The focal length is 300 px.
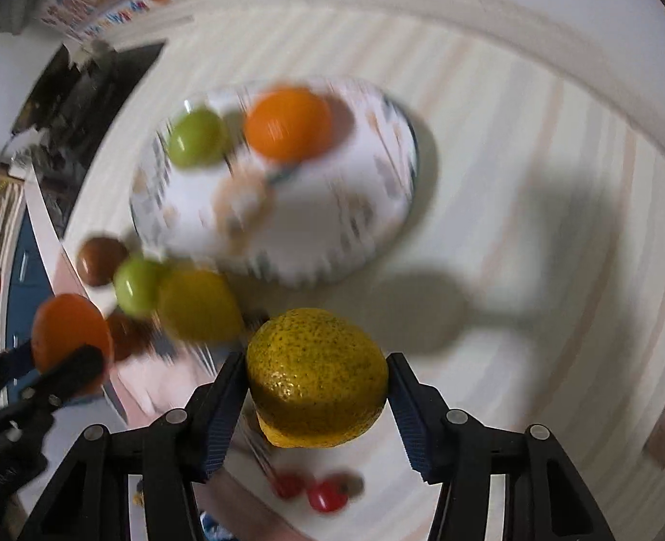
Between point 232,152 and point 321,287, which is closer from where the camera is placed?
point 321,287

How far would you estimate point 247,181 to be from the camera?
0.234 meters

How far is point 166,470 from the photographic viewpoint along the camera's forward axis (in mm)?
47

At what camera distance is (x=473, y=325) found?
178 millimetres

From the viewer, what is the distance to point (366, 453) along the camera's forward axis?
0.186 meters

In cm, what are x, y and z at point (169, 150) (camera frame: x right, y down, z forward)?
(-13.9, -10.6, 21.5)

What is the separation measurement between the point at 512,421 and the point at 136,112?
56.6cm

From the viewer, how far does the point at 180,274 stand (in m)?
0.191

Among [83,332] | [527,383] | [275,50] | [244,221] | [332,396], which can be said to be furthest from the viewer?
[275,50]

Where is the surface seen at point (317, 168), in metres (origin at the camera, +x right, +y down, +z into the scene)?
(-0.011, -0.077, 0.216)

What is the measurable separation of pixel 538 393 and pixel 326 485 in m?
0.163

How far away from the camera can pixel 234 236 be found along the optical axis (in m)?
0.227

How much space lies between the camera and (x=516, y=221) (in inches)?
6.95

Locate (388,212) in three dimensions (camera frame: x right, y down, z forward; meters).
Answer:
(0.035, -0.036, 0.181)

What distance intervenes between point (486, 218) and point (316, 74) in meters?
0.199

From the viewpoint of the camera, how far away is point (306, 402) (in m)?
0.089

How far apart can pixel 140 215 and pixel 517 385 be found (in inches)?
14.02

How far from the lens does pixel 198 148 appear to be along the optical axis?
0.210 metres

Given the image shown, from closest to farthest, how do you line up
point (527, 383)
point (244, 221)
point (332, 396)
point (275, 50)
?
point (332, 396) < point (527, 383) < point (244, 221) < point (275, 50)

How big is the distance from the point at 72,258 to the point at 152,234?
261 mm

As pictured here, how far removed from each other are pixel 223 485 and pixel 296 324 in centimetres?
23.7

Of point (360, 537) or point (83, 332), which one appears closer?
point (83, 332)
